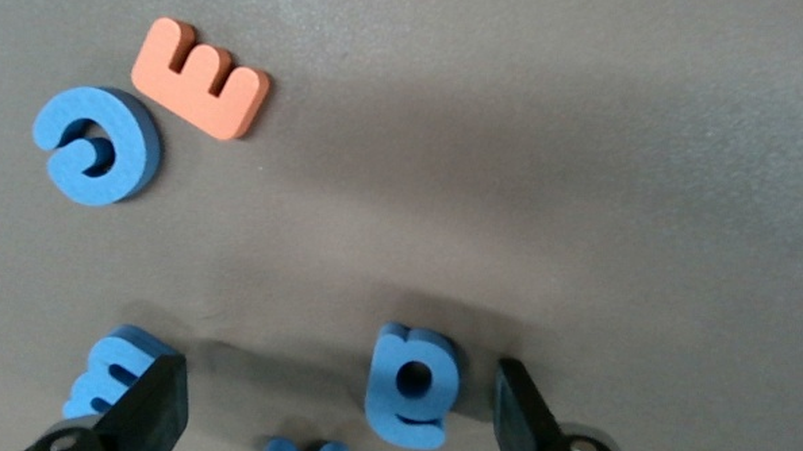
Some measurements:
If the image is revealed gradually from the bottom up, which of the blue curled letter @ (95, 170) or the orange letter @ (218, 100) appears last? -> the orange letter
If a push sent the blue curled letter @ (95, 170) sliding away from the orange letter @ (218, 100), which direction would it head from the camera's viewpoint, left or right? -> left
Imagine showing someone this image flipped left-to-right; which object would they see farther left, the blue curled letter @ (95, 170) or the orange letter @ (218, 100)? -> the orange letter
